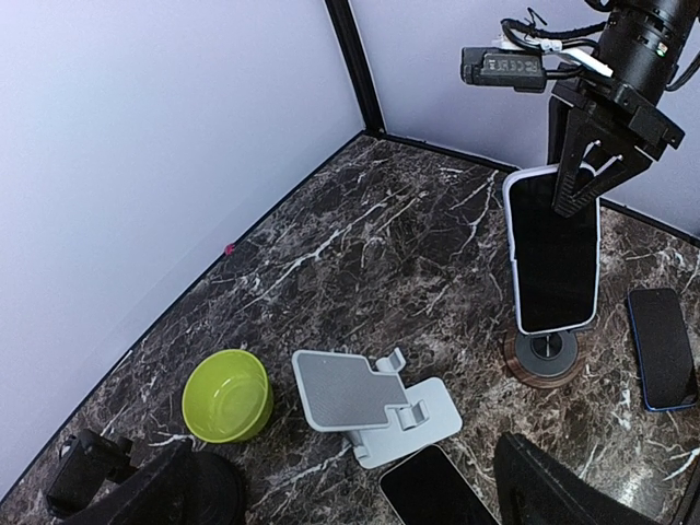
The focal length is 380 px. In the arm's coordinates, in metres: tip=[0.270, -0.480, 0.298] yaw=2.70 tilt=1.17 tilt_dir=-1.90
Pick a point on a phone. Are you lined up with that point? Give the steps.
Phone: at (427, 491)
Going straight down, the gripper lands at: (426, 515)
Error right in the picture ≈ 0.001 m
Error up in the picture ≈ 0.023 m
Picture right, in the arm's axes = (cos(yaw), sin(yaw)) = (cos(2.70), sin(2.70)) = (-0.904, 0.427)
Picture up, in the arm's axes = (-sin(yaw), cos(yaw)) = (-0.427, -0.904)
Move = error right × picture right + error up × picture up = 0.001 × (-0.904, 0.427) + 0.023 × (-0.427, -0.904) = (-0.011, -0.020) m
Goal = tip + move = (0.270, -0.480) + (-0.011, -0.020) = (0.259, -0.500) m
Length of the move = √((-0.011)² + (-0.020)²) = 0.023 m
Lined up (within 0.02 m)? 0.023 ≥ 0.02, so no
